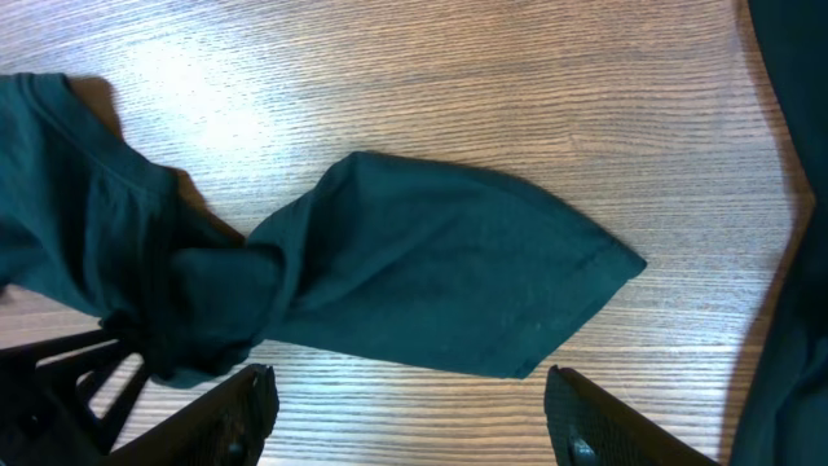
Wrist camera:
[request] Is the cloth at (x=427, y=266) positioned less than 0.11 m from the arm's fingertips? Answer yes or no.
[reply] No.
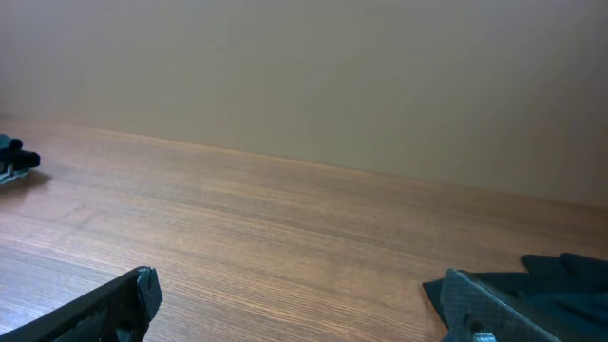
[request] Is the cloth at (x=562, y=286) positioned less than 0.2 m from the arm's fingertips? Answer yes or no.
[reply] No.
